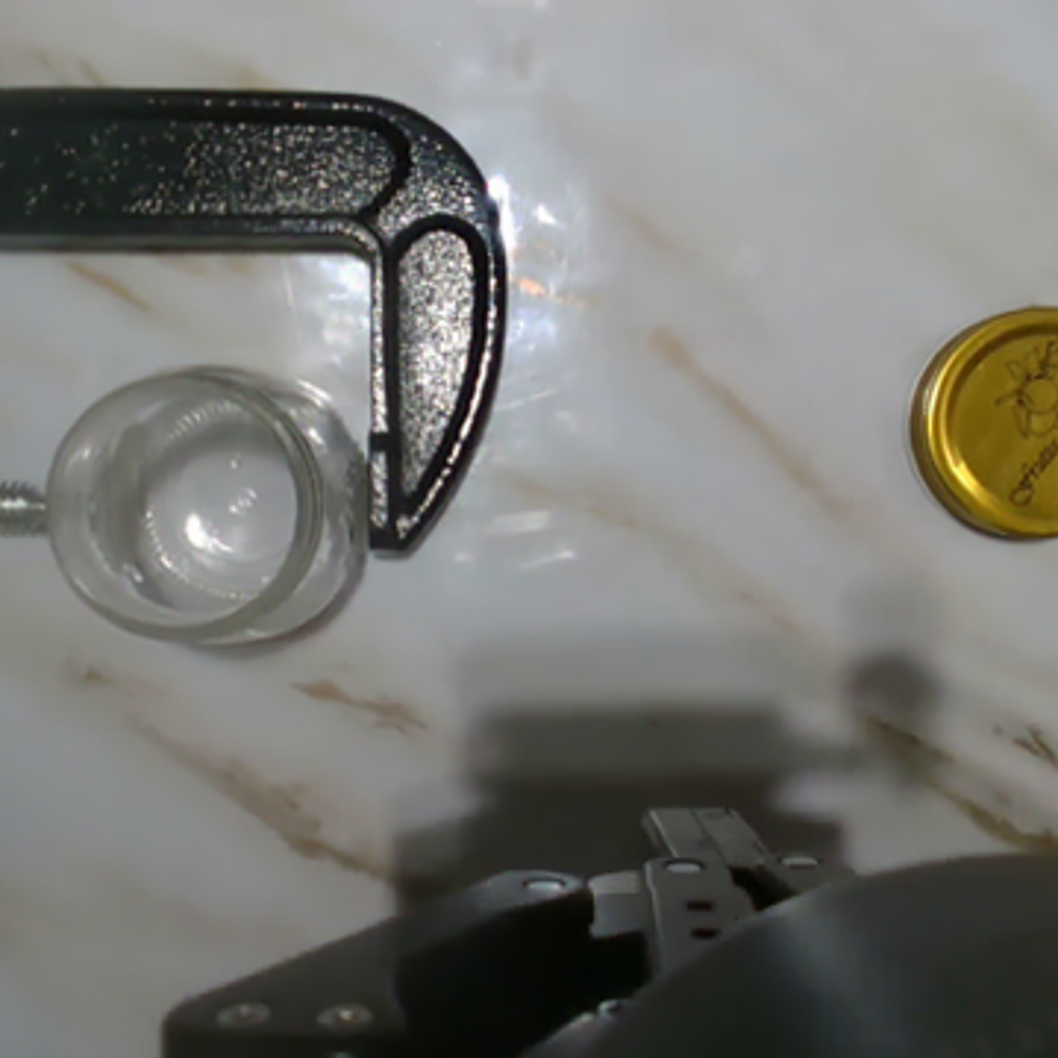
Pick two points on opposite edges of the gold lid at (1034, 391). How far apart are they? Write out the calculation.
Real span ~ 6.9 cm
Opposite edges: (1034, 310), (1034, 536)
Span in the image = 536 - 310 = 226 px
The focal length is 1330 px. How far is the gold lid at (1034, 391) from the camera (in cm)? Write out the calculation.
Depth = focal length * real span / span in the image = 1330 * 6.9 / 226 = 40.6 cm
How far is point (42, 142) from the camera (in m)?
0.408
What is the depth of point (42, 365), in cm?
42.4
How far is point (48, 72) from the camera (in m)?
0.419
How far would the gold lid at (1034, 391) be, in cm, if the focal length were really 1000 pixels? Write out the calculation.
Depth = focal length * real span / span in the image = 1000 * 6.9 / 226 = 30.5 cm
